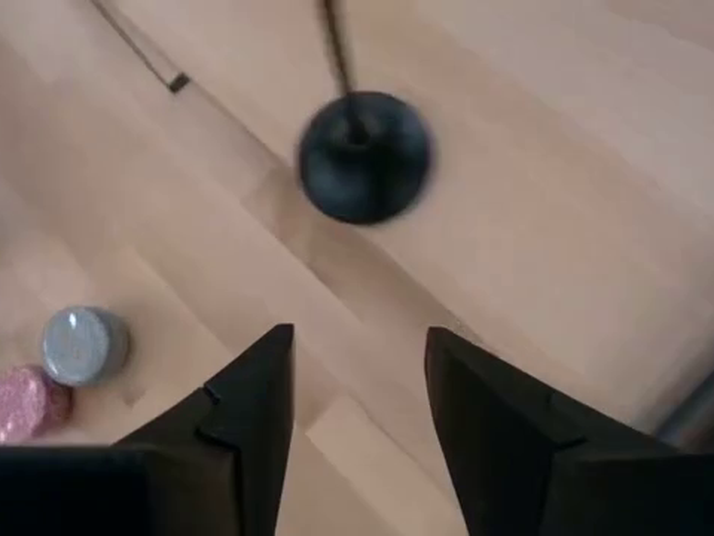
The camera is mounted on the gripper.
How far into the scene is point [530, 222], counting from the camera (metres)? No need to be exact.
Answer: 0.23 m or so.
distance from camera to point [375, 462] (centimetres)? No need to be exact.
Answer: Point [375, 462] sits about 36 cm away.
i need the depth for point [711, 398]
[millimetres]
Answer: The depth is 212 mm.
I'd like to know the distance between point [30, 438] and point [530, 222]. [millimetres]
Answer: Close to 391 mm.
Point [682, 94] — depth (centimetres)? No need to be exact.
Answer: Point [682, 94] sits about 23 cm away.
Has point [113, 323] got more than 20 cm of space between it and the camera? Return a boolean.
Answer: True
